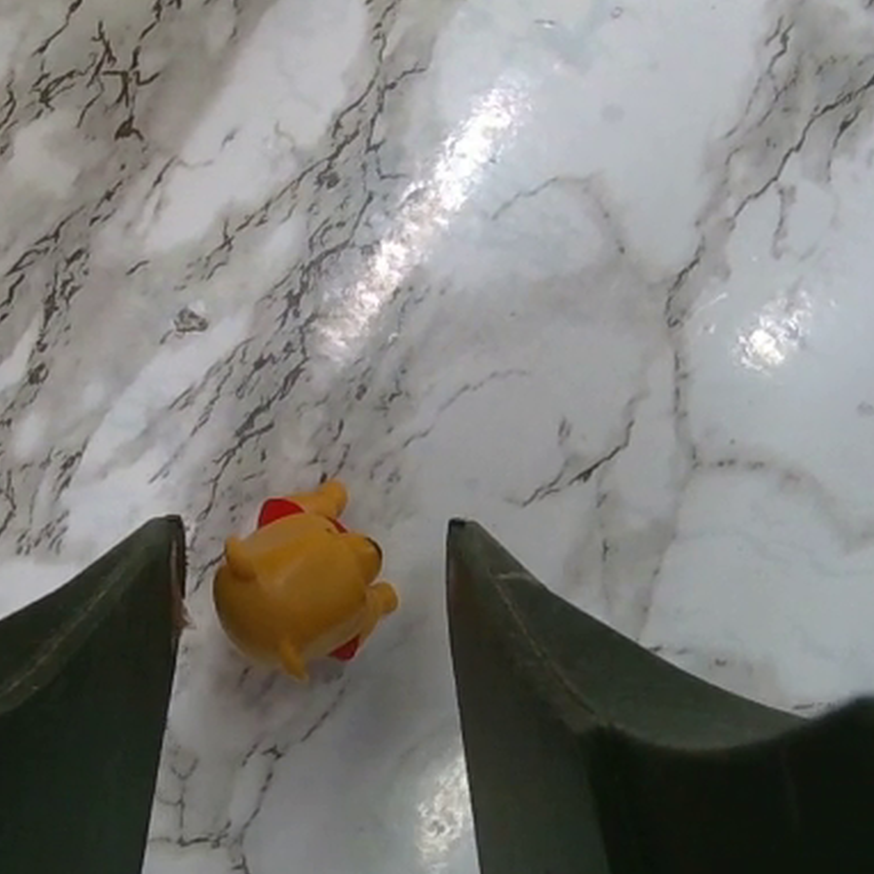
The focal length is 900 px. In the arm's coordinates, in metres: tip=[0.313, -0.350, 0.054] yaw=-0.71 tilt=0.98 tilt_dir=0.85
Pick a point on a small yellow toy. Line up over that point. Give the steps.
Small yellow toy: pixel (296, 591)
Where the gripper would land: (313, 542)
Error right in the image ≈ -0.002 m
Error up in the image ≈ -0.007 m
Image right, in the arm's axes = (cos(yaw), sin(yaw)) = (cos(-0.71), sin(-0.71)) = (0.758, -0.652)
Image up, in the arm's axes = (-sin(yaw), cos(yaw)) = (0.652, 0.758)
Move = error right × image right + error up × image up = -0.002 × (0.758, -0.652) + (-0.007) × (0.652, 0.758) = (-0.006, -0.004) m
Goal = tip + move = (0.313, -0.350) + (-0.006, -0.004) = (0.307, -0.354) m
Length of the move = √((-0.006)² + (-0.004)²) = 0.007 m
Lined up before moving (within 0.02 m)? 0.007 < 0.02, so yes
